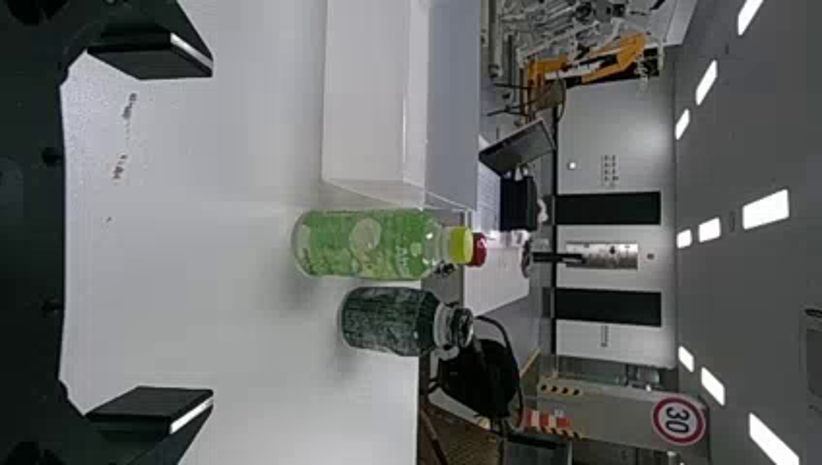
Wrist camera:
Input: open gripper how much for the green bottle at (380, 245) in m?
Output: 0.059
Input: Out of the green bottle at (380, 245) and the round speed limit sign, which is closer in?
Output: green bottle
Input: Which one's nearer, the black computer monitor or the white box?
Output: white box
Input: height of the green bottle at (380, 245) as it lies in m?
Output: 0.148
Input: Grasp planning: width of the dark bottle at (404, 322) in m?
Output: 0.065
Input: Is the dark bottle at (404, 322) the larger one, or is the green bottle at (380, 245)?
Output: green bottle
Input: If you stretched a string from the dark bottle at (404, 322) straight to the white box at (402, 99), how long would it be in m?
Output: 0.209
